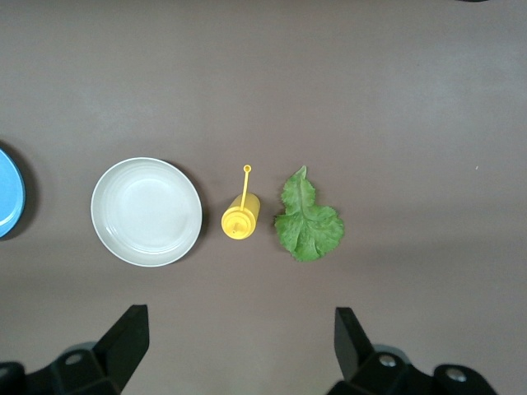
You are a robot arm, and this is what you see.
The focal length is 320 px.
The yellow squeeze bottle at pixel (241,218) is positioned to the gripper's left.
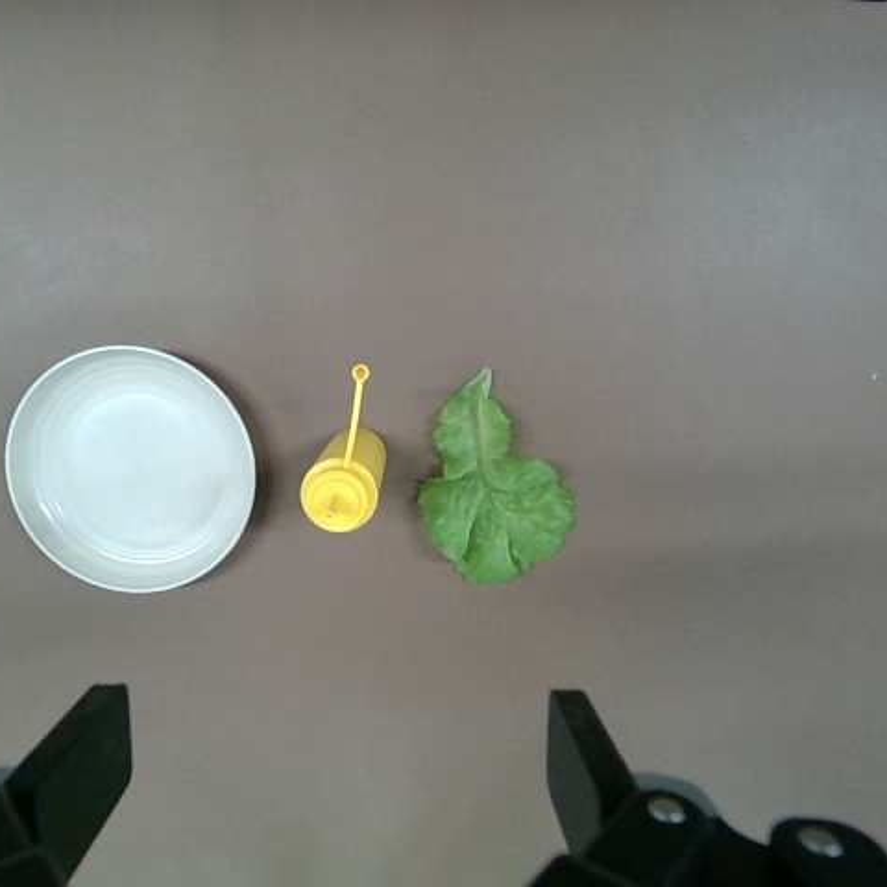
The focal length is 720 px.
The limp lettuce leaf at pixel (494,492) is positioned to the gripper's right.
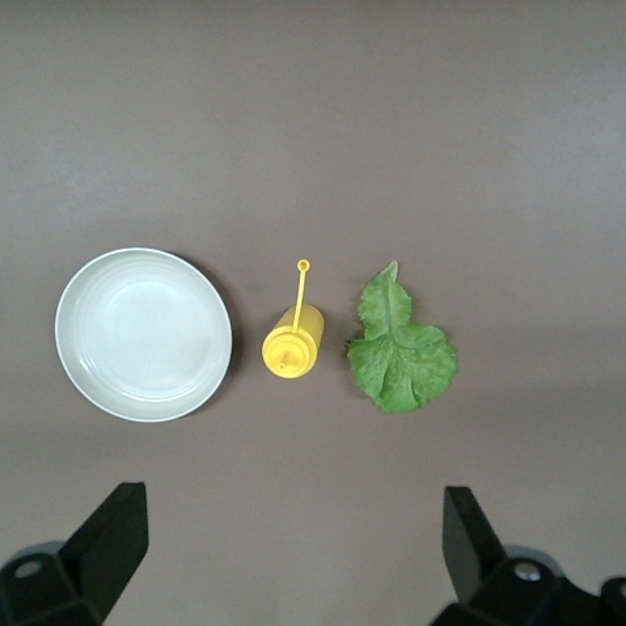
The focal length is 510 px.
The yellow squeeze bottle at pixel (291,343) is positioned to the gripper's left.
